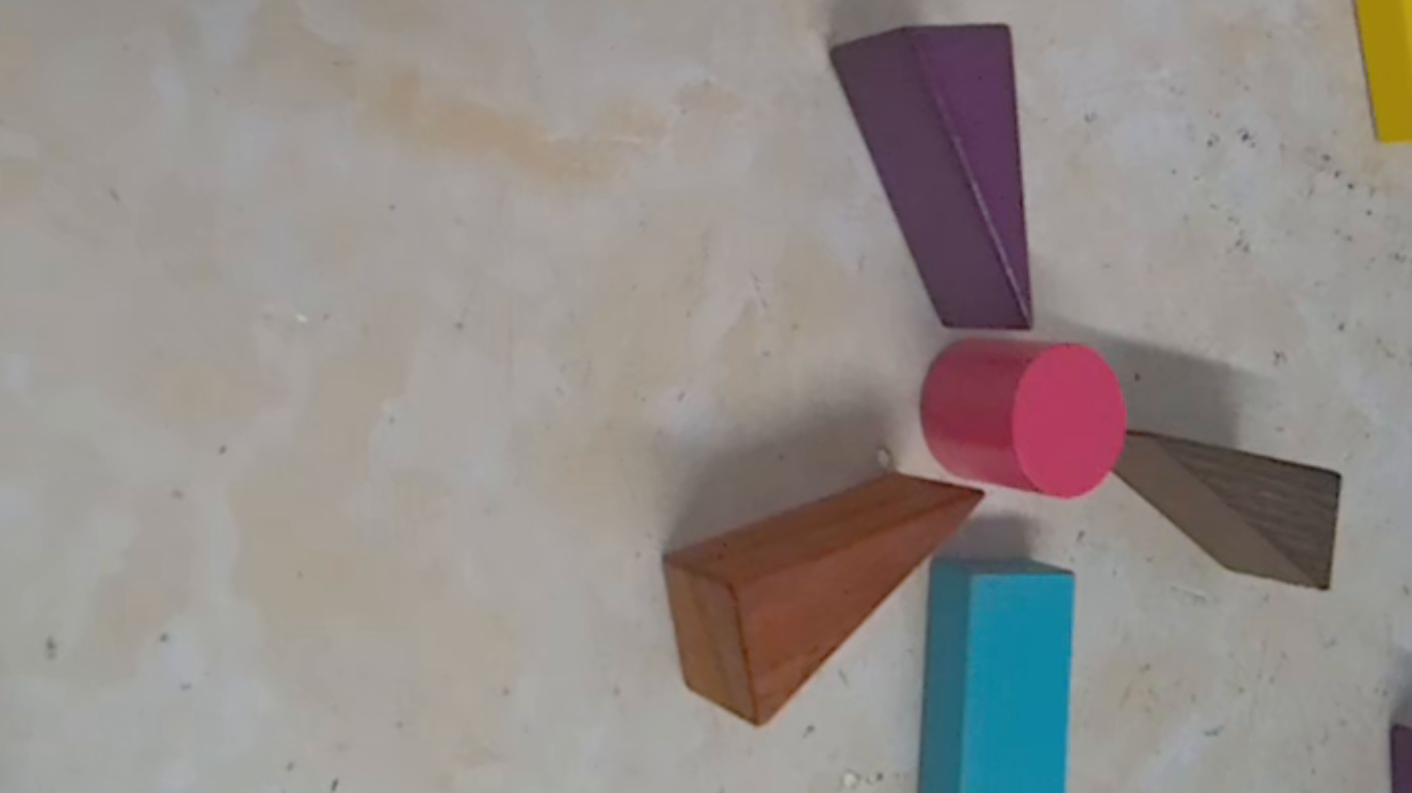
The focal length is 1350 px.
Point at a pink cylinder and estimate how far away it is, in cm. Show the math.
Pixel: (1023, 404)
Endpoints: (920, 406), (1126, 426)
Apparent span = √((1126 − 920)² + (426 − 406)²) = 207 px
True span ≈ 4.1 cm
Distance = focal length × true span / apparent span = 1350 × 4.1 / 207 = 26.7 cm
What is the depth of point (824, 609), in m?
0.25
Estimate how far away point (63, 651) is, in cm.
22.3
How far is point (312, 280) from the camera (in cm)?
24.1
